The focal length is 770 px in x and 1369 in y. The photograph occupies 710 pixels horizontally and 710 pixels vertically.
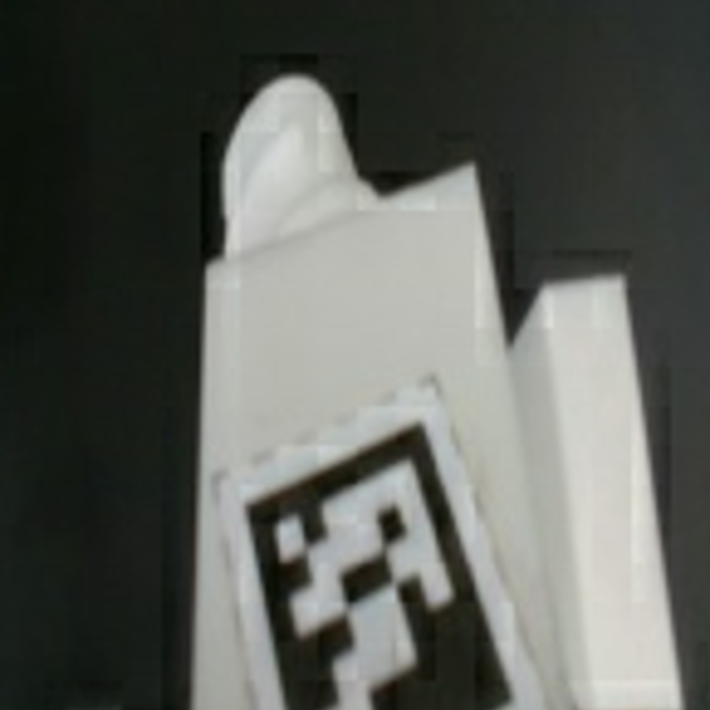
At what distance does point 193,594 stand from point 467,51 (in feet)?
0.407

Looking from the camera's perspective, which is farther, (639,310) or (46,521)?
(639,310)

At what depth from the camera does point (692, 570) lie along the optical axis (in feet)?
0.697

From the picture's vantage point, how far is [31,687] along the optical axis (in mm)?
188

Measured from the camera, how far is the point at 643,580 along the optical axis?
179mm

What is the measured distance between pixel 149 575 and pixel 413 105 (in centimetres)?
10.9

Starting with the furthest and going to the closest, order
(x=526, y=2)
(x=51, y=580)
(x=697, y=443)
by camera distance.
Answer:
1. (x=526, y=2)
2. (x=697, y=443)
3. (x=51, y=580)

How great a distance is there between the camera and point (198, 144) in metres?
0.225

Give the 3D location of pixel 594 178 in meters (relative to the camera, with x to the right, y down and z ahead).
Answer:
(0.072, -0.030, 0.235)

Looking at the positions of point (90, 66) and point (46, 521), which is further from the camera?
point (90, 66)

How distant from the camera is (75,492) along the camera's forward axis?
0.199 meters

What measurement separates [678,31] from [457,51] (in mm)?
71

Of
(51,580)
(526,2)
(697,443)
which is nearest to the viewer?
(51,580)

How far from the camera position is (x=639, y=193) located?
9.28 inches

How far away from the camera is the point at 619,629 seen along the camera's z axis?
0.176 metres

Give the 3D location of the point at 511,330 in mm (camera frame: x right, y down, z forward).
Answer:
(45, -4, 222)

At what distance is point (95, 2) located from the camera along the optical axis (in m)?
0.231

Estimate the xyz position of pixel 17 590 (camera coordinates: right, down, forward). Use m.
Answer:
(-0.085, 0.033, 0.193)

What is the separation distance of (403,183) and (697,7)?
0.104 metres

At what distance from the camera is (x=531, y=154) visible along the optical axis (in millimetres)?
235

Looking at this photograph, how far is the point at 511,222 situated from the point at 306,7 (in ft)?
0.239

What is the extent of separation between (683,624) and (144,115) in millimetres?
169

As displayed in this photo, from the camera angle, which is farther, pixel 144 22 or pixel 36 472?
pixel 144 22
